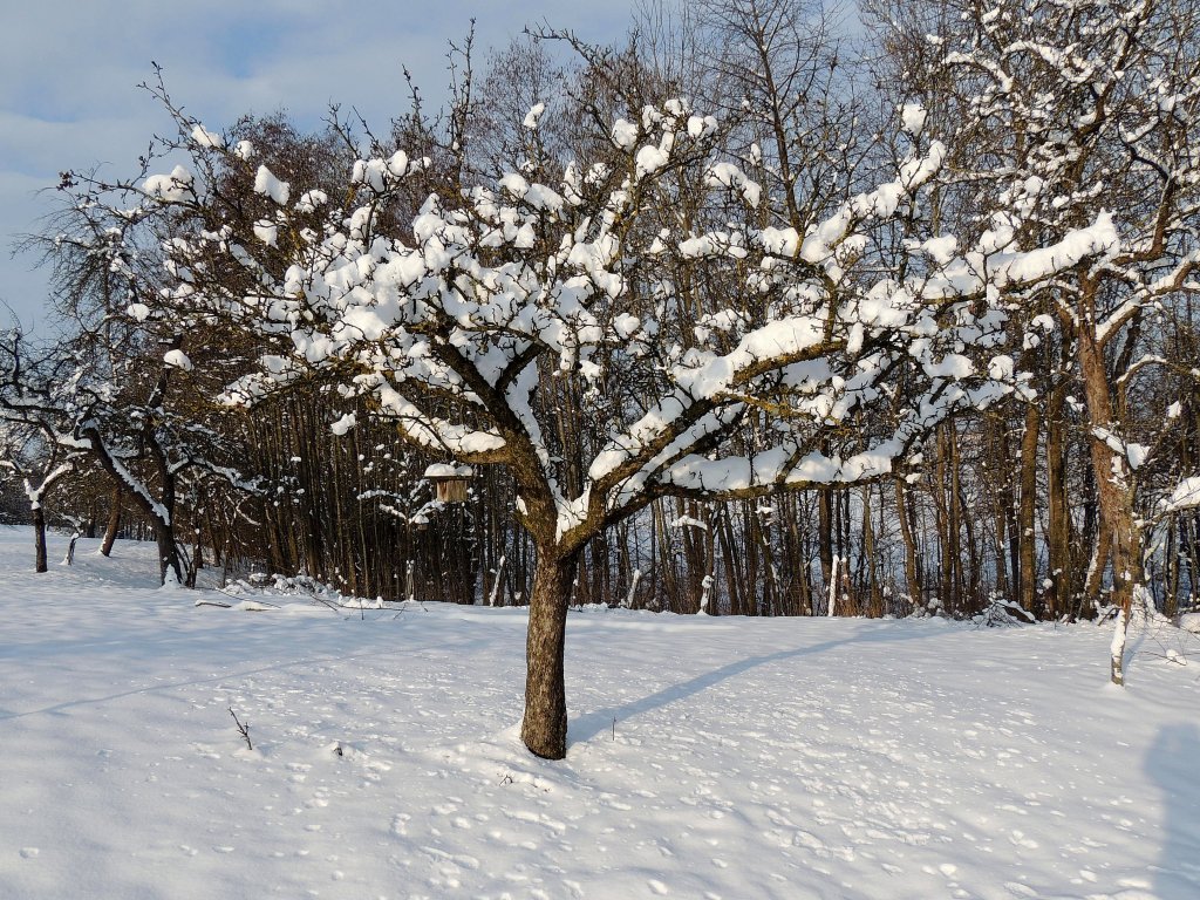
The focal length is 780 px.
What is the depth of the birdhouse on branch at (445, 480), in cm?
506.2
